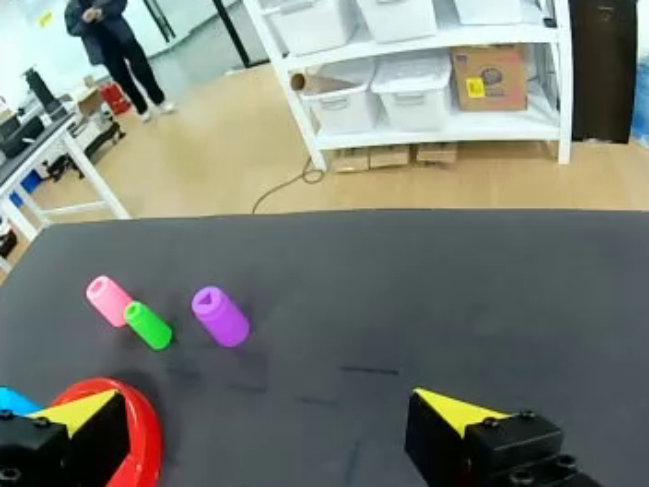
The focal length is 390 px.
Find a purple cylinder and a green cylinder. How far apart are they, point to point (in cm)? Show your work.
Purple cylinder: pixel (214, 308), depth ≈ 32.9 cm
Green cylinder: pixel (148, 327), depth ≈ 37.1 cm
Difference in the image plane ≈ 8.0 cm
Depth difference = 37.1 - 32.9 = 4.2 cm
Distance = sqrt(difference in the image plane^2 + depth difference^2) = sqrt(8.0^2 + 4.2^2) = 9.0 cm
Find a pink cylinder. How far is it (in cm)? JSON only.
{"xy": [104, 292], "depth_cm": 41.3}
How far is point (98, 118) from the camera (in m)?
3.45
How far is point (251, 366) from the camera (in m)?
0.34
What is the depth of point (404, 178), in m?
1.53
